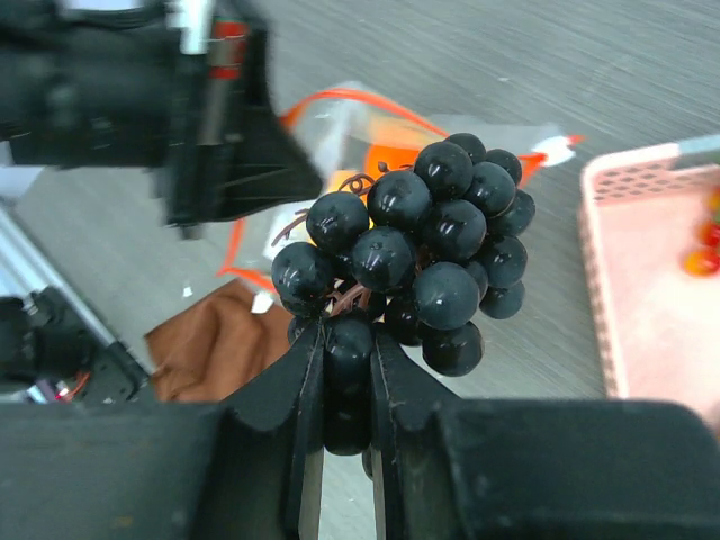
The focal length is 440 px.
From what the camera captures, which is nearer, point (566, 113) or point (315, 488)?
point (315, 488)

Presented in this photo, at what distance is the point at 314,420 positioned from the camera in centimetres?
8.7

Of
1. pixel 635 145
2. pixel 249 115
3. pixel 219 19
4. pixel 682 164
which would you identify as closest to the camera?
pixel 219 19

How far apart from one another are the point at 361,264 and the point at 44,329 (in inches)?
19.97

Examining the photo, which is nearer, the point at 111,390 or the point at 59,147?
the point at 59,147

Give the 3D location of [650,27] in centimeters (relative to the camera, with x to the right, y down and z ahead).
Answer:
(28.2, -23.5, 41.5)

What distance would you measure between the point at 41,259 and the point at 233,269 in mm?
298

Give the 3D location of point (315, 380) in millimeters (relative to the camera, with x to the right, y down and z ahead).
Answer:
(-8, 22, 92)

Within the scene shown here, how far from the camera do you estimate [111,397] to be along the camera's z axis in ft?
1.660

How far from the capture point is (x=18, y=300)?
468 millimetres

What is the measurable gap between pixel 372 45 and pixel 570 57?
8.24 inches

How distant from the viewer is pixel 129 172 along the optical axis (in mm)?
573

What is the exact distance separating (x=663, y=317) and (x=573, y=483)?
1.371 ft

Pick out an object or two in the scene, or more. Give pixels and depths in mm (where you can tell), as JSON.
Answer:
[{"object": "dark purple grapes", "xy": [422, 253], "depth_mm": 134}, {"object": "rust-brown cloth", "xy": [214, 349], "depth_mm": 445}, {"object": "pink basket", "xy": [593, 259]}, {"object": "zip-top bag", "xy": [520, 140], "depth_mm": 432}, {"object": "bench", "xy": [540, 45], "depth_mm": 443}]

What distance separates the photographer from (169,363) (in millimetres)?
432

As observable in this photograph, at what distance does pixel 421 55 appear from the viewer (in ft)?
1.574

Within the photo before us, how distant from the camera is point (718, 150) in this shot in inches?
12.12

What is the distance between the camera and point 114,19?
0.162 m
